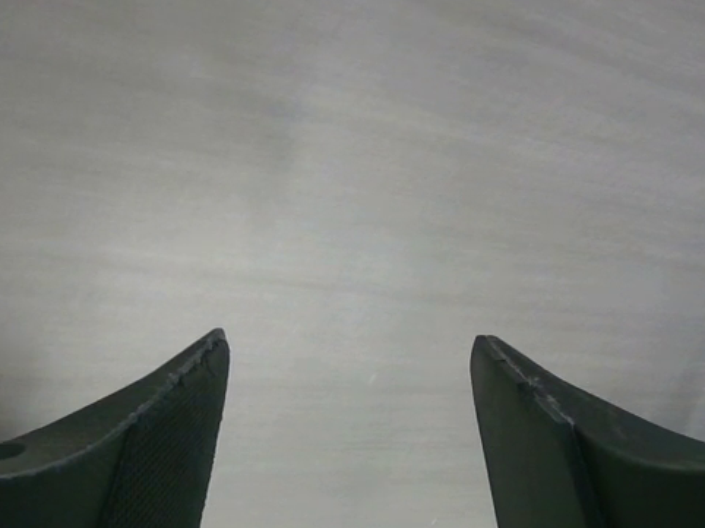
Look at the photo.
Q1. what depth is the spot at 114,132 at
(in centimeters)
A1. ~25.5cm

Q2. what depth is the spot at 51,223 at
(in centimeters)
A2. ~26.1cm

Q3. what depth is the spot at 404,104 at
(in centimeters)
A3. ~29.3cm

